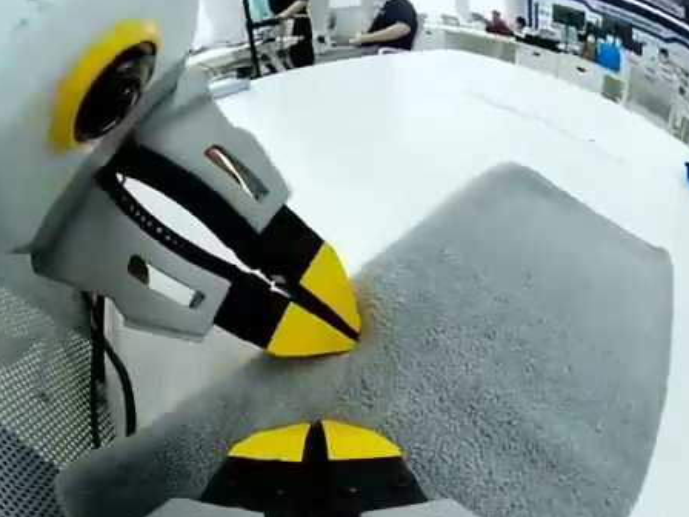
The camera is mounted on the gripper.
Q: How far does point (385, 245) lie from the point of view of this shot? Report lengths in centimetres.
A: 20.1cm
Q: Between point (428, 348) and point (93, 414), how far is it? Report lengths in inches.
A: 7.0in
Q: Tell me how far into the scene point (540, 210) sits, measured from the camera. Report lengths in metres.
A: 0.208m
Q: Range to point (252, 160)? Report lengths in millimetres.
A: 110mm
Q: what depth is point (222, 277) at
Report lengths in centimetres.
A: 10.8cm
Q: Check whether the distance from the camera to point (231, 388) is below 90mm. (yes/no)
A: no
